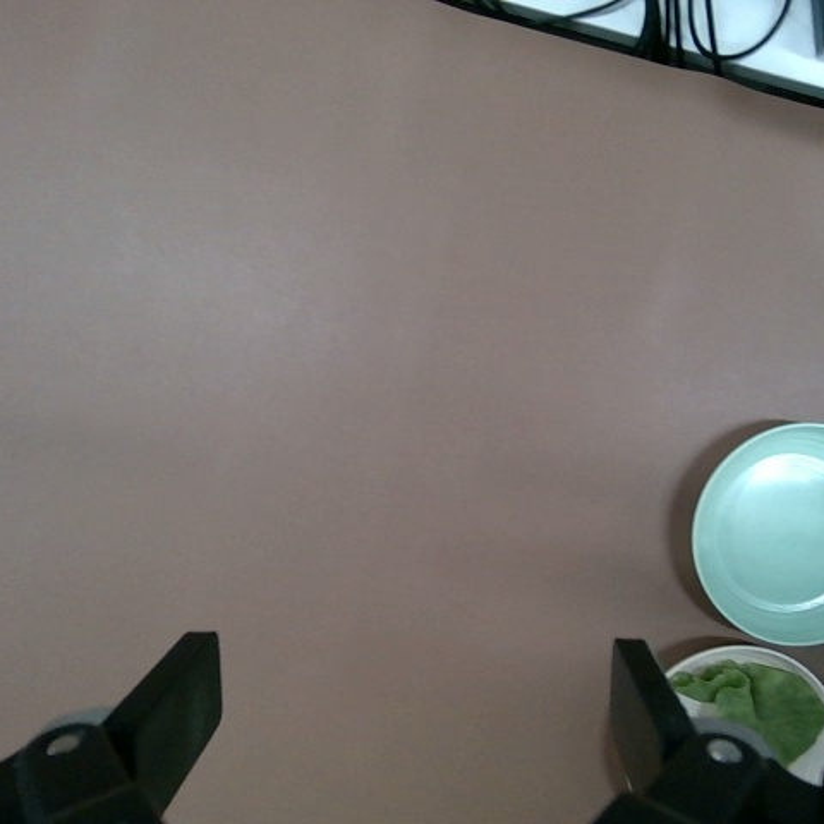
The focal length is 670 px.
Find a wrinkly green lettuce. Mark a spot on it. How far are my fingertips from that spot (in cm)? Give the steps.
Where the fingertips would meet: at (416, 670), depth ≈ 16.4 cm
Wrinkly green lettuce: at (759, 696), depth ≈ 59.2 cm
Ahead = object depth − fingertip depth = 59.2 − 16.4 = 42.8 cm
Right of the fingertips ≈ 28.0 cm
Down from the fingertips ≈ 18.6 cm
Distance = √(ahead² + right² + down²) = √(42.8² + 28.0² + 18.6²) = 54.4 cm
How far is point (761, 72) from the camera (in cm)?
57.2
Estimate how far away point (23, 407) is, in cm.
56.6
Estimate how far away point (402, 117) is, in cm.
56.8
